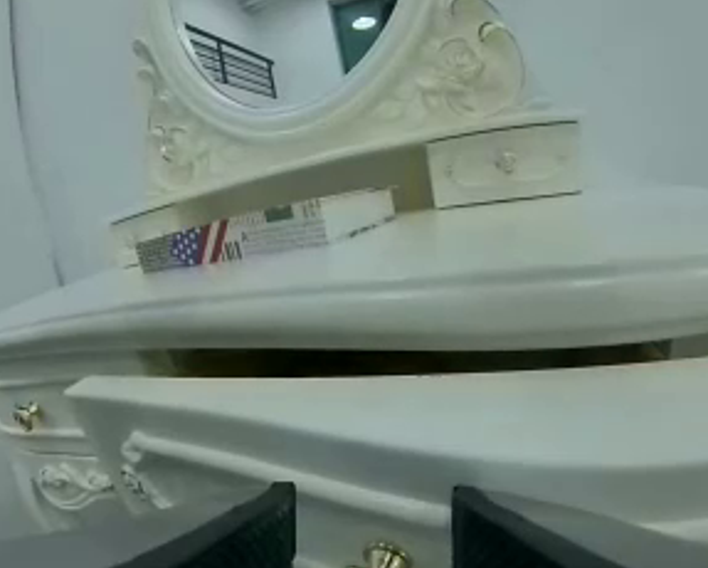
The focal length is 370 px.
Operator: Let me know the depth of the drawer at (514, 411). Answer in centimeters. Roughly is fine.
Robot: 10 centimeters
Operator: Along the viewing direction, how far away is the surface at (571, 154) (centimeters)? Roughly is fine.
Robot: 36 centimeters
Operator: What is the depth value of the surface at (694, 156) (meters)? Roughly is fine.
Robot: 0.40 meters
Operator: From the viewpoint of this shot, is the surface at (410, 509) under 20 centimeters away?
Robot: yes
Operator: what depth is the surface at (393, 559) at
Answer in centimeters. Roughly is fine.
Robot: 10 centimeters
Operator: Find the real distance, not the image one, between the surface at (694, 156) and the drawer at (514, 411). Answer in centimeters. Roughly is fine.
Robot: 57 centimeters
